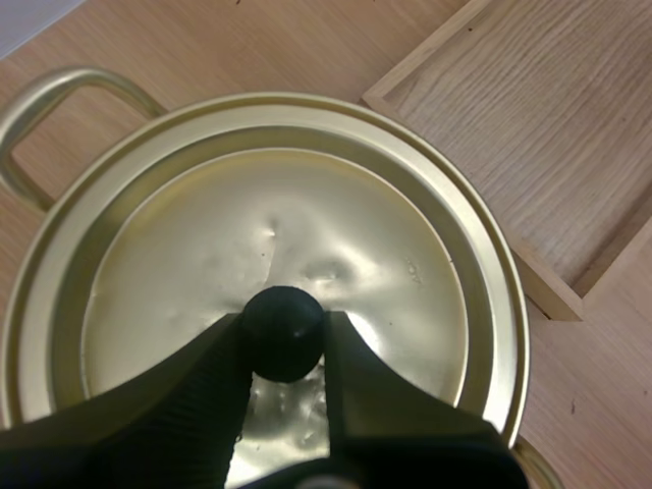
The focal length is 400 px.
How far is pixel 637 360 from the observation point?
221mm

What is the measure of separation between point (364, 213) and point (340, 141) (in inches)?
1.08

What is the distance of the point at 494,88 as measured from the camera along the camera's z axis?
0.227m

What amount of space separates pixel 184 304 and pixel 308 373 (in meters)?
0.046

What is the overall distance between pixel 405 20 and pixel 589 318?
20.4cm

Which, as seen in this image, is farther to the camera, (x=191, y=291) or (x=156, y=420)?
(x=191, y=291)

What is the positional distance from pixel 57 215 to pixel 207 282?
0.164 feet

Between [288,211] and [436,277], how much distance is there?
0.057 m

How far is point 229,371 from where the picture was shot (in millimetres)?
106

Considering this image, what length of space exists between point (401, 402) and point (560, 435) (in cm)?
19.7

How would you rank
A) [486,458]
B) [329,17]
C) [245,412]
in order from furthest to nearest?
[329,17] → [245,412] → [486,458]

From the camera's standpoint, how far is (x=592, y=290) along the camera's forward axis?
0.657 feet

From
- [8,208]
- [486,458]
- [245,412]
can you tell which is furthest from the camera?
[8,208]

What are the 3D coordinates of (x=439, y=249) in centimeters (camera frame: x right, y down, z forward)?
(3.8, 0.2, 14.4)

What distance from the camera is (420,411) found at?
6.2 cm

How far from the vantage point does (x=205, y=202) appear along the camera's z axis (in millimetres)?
135

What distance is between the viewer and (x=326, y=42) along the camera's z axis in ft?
0.749

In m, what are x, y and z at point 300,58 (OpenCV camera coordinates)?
(-0.019, -0.105, 0.225)

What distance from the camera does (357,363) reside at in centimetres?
8.5

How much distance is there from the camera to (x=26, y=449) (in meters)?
0.052

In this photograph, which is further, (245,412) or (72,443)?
(245,412)

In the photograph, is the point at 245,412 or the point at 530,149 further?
the point at 530,149

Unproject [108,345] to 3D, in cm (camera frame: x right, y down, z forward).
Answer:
(-7.2, 3.3, 12.6)
